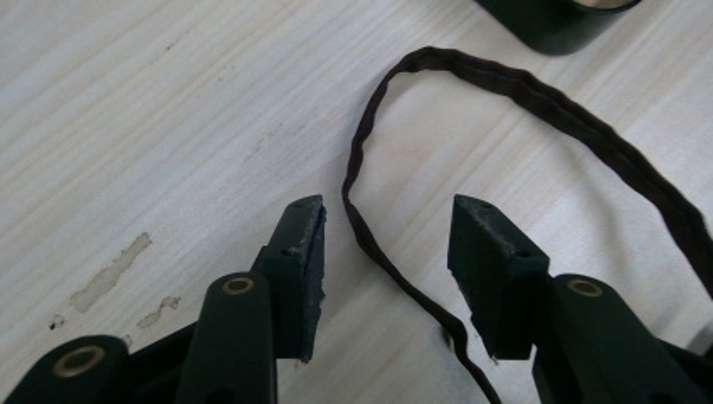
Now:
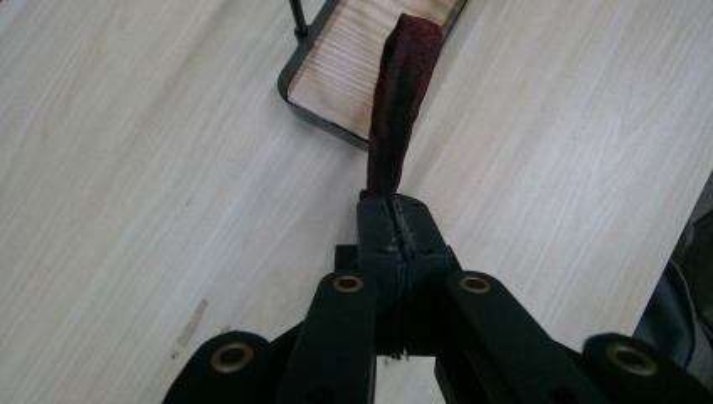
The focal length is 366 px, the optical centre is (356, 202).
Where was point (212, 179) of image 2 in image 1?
[228, 17]
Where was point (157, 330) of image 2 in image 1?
[38, 266]
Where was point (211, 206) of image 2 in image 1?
[211, 64]
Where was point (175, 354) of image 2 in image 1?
[58, 322]
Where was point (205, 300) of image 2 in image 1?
[148, 235]
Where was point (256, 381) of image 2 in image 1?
on the gripper
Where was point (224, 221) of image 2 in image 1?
[228, 98]
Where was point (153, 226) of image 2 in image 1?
[93, 70]
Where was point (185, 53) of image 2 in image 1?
out of view
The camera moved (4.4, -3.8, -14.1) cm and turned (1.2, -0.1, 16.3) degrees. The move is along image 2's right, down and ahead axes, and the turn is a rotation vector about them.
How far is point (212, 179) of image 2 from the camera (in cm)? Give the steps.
In image 1: (228, 17)
Lens distortion: small
Corrected for the turn = (228, 17) rotated by (-1.2, 0.1, -16.3) degrees = (185, 69)
Parallax in y = 69 - 179 = -110 px
Pixels from centre = 69 - 202 = -133 px
Depth = (focal length × move down - pixels from centre × move ahead) / parallax = (366 × (-3.8) - (-133) × (-14.1)) / (-110) = (-1390.8 - 1875.3) / (-110) = -3266.1 / (-110) = 29.7 cm
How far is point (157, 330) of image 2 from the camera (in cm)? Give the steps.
In image 1: (38, 266)
Lens distortion: small
Corrected for the turn = (38, 266) rotated by (-1.2, 0.1, -16.3) degrees = (69, 361)
Parallax in x = 69 - 157 = -88 px
Pixels from centre = 69 - 356 = -287 px
Depth = (focal length × move right - pixels from centre × move ahead) / parallax = (366 × 4.4 - (-287) × (-14.1)) / (-88) = (1610.4 - 4046.7) / (-88) = -2436.3 / (-88) = 27.7 cm
